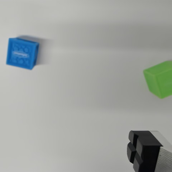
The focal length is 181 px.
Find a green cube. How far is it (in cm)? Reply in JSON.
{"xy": [159, 79], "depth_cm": 36.7}
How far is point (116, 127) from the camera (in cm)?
45.8
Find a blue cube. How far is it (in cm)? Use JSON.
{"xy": [23, 53], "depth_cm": 36.5}
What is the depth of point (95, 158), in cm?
48.5
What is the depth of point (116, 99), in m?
0.44
